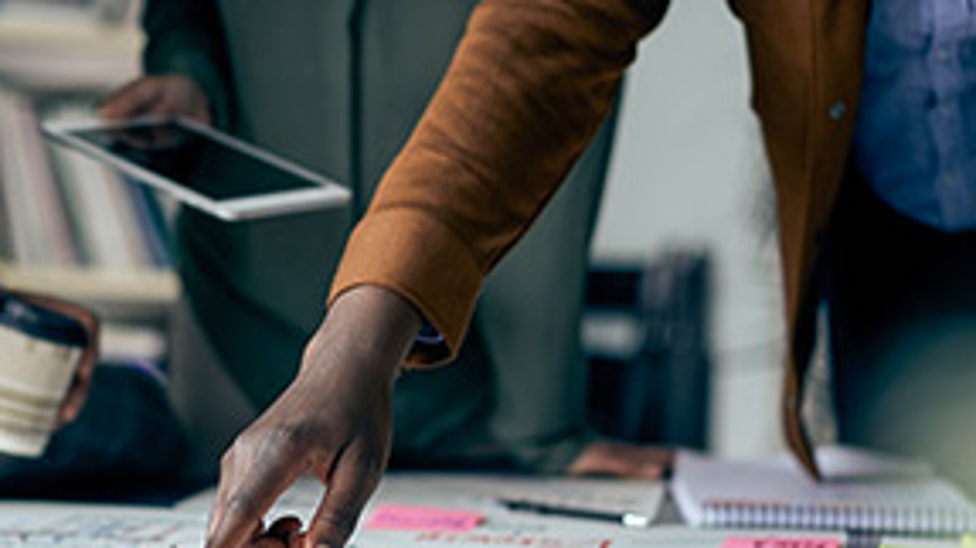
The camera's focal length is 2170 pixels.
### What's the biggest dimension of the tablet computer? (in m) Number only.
0.22

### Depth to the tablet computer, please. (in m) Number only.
1.59

